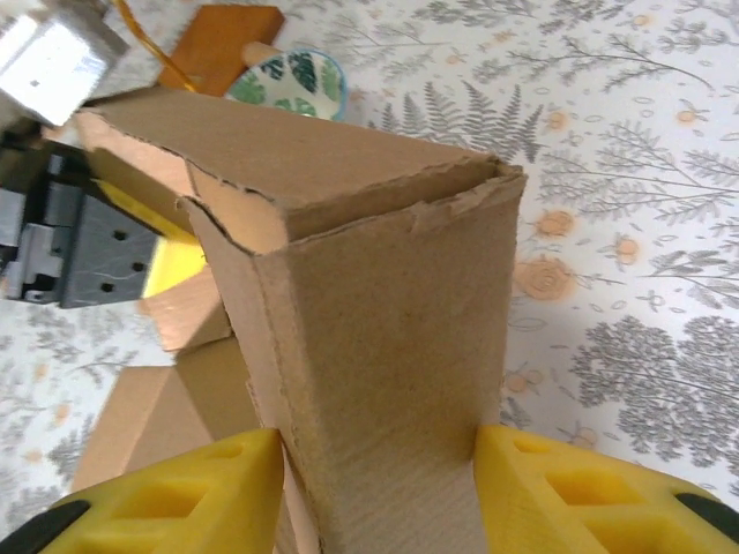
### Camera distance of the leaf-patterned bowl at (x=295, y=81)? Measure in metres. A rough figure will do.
Roughly 0.38 m.

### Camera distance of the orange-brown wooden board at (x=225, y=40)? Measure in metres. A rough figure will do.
Roughly 0.47 m.

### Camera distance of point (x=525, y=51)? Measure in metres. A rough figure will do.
Roughly 0.35 m.

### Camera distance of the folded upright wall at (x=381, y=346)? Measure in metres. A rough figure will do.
Roughly 0.07 m.

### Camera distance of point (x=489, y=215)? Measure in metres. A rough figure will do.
Roughly 0.07 m.

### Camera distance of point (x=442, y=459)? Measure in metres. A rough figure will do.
Roughly 0.09 m.

